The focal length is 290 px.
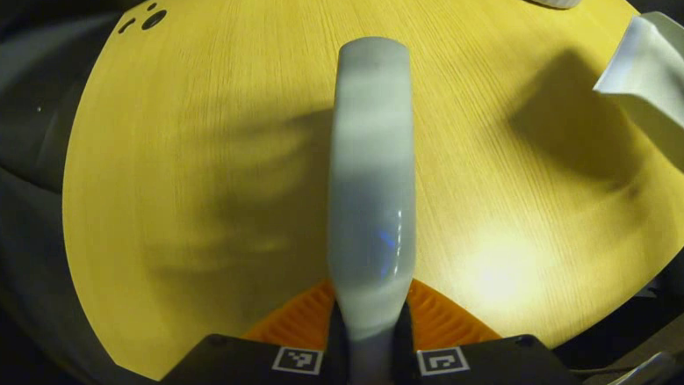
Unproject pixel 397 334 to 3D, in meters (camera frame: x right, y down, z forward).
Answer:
(0.020, 0.065, 0.098)

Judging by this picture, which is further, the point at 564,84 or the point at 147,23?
the point at 147,23

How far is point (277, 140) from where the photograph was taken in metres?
0.236

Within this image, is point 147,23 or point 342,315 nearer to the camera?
point 342,315

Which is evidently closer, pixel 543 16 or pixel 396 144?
pixel 396 144

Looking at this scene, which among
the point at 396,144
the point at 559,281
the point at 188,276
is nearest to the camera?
the point at 396,144

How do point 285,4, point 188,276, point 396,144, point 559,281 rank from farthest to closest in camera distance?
point 285,4
point 188,276
point 559,281
point 396,144

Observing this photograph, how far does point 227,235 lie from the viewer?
0.226m

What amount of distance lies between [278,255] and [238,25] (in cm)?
30.2

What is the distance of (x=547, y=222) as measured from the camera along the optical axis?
0.193 metres

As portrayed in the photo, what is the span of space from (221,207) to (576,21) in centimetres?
52.5

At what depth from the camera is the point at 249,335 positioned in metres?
0.095

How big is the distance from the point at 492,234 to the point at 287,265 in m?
0.164

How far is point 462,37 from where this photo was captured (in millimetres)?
235

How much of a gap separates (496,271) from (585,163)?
5.84 inches

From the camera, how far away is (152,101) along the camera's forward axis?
266 mm

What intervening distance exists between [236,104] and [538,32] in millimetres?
366

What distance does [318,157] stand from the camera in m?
0.229

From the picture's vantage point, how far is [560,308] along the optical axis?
0.175 metres

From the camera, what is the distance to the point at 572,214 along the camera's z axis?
0.190 meters

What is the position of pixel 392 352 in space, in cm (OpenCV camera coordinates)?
(1.9, 7.9, 10.1)

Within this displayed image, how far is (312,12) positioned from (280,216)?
26.0cm

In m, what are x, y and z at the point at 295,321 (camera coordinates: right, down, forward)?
(-0.020, 0.062, 0.106)
